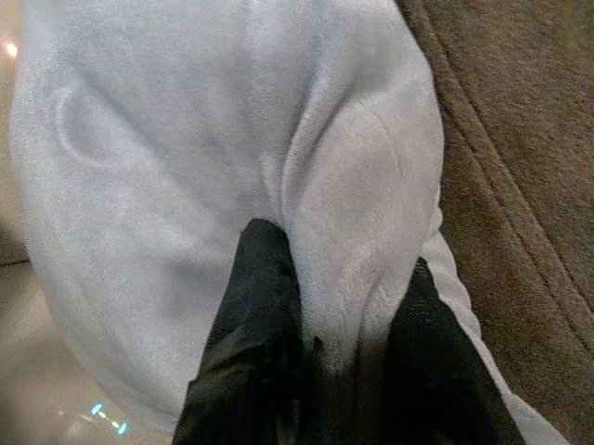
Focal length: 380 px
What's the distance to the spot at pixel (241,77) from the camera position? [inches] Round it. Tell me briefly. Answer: I'd estimate 3 inches.
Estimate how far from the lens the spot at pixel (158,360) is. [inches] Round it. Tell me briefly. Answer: Depth: 4 inches.
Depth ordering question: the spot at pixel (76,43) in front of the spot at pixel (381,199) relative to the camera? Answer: no
